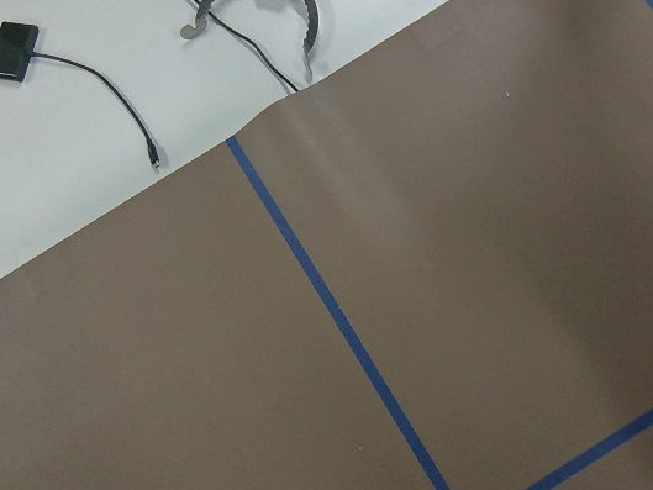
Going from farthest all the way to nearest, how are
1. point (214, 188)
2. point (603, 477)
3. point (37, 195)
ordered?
point (37, 195), point (214, 188), point (603, 477)

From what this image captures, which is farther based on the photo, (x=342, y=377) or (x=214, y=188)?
(x=214, y=188)

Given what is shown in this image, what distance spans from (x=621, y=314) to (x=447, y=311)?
0.469 ft

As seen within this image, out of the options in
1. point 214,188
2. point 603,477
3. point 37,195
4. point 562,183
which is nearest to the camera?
point 603,477

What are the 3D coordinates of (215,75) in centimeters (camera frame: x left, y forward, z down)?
(13.1, 67.7, -19.9)

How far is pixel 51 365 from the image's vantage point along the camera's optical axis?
1.736 feet

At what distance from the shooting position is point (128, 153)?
67.1 cm

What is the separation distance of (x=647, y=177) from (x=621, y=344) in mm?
147

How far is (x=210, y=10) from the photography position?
2.275ft

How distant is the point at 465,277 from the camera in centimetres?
49.3

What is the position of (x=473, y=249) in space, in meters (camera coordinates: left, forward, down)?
(-0.128, 0.497, 0.004)

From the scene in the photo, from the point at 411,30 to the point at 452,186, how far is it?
160 mm

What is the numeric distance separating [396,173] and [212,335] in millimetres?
220

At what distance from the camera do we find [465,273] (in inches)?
19.45

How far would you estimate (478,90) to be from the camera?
522 mm

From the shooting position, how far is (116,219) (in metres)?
0.546

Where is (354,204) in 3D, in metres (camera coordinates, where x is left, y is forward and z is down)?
(-0.026, 0.518, -0.037)

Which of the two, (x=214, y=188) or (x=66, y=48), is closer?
(x=214, y=188)

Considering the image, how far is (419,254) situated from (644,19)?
0.990 feet

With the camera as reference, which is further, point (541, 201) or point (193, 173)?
point (193, 173)

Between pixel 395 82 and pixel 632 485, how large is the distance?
1.300ft

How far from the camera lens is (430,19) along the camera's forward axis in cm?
54.1

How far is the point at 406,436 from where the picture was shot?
477mm
